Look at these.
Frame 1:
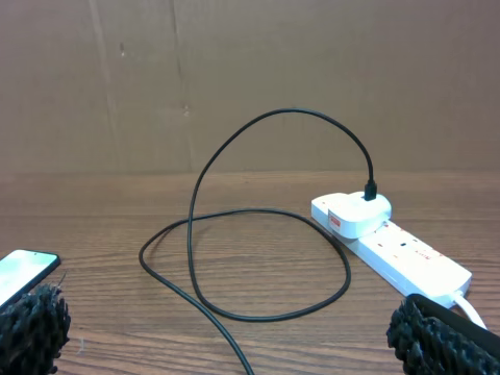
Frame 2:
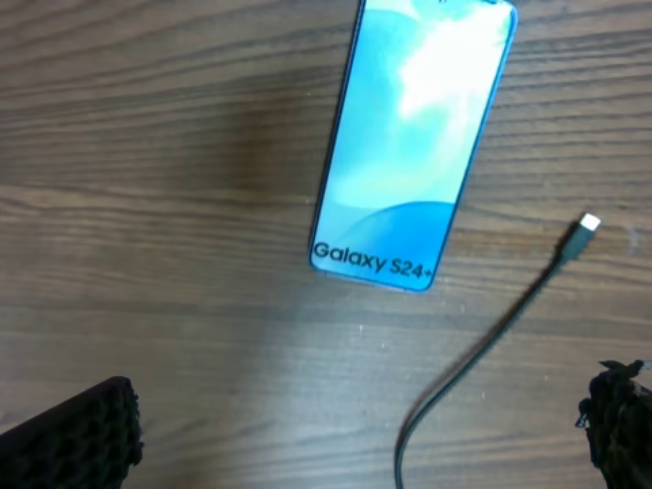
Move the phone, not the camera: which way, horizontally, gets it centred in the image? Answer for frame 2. left
